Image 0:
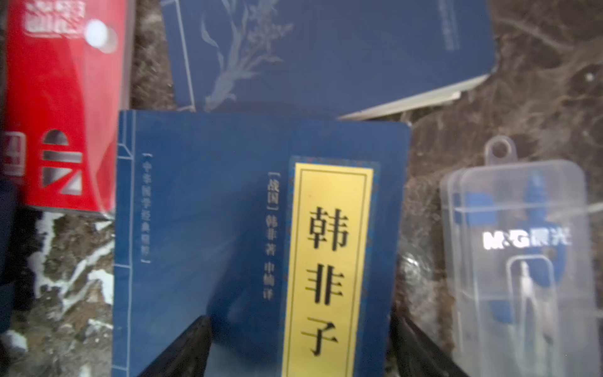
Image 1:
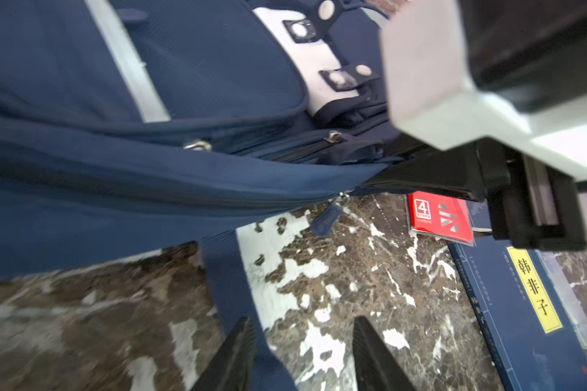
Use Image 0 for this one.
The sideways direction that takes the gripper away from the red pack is right.
